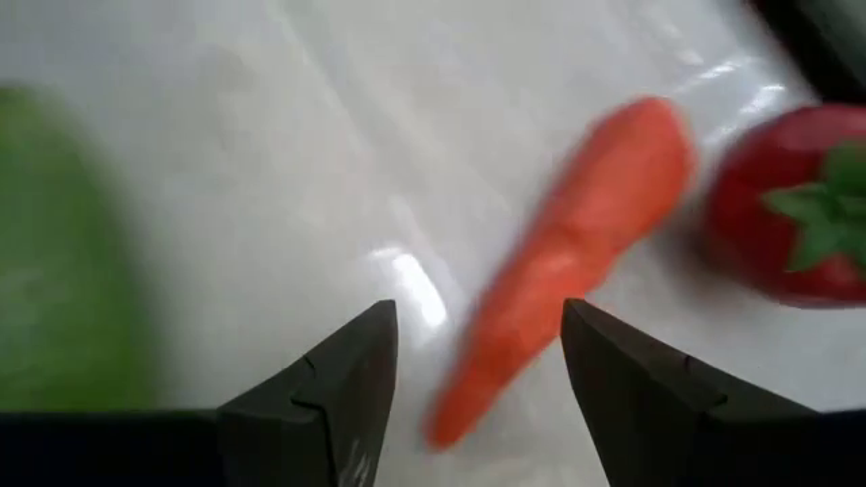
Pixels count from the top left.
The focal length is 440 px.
claw tip to the carrot at (x=562, y=271) distance	5 centimeters
three-part fingertip move to the red tomato at (x=792, y=202)	right by 11 centimeters, up by 2 centimeters, forward by 4 centimeters
